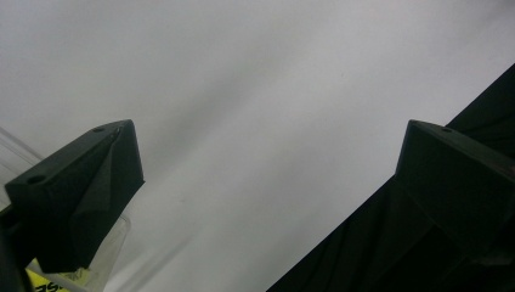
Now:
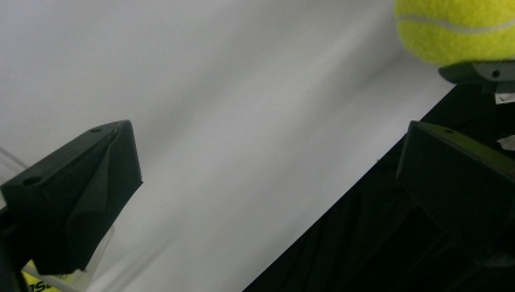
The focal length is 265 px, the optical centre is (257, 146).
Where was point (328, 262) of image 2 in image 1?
[352, 265]
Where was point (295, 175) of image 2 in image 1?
[325, 172]
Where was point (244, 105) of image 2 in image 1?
[273, 93]
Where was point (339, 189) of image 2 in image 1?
[371, 188]
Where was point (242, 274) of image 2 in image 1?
[264, 276]
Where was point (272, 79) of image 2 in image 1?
[304, 65]
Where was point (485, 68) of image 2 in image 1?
out of view
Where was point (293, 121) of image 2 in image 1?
[324, 112]
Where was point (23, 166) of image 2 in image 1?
[34, 154]
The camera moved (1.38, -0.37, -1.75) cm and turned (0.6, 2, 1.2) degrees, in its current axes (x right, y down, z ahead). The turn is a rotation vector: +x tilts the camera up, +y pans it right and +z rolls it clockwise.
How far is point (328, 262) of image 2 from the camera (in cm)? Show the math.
Match in image 1: (352, 265)
Lens distortion: small
Without the rotation = (352, 265) rotated by (-0.6, -2, -1.2) degrees = (345, 265)
Disparity in x = 345 - 328 = 17 px
Pixels from centre = 345 - 257 = 88 px
Depth = (focal length * move right - pixels from centre * move ahead) / disparity = (265 * 1.38 - 88 * (-1.75)) / 17 = (365.7 - (-154)) / 17 = 519.7 / 17 = 30.6 cm
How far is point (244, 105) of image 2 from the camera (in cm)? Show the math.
Match in image 1: (273, 93)
Lens distortion: small
Without the rotation = (273, 93) rotated by (-0.6, -2, -1.2) degrees = (263, 96)
Disparity in x = 263 - 244 = 19 px
Pixels from centre = 263 - 257 = 6 px
Depth = (focal length * move right - pixels from centre * move ahead) / disparity = (265 * 1.38 - 6 * (-1.75)) / 19 = (365.7 - (-10.5)) / 19 = 376.2 / 19 = 19.8 cm
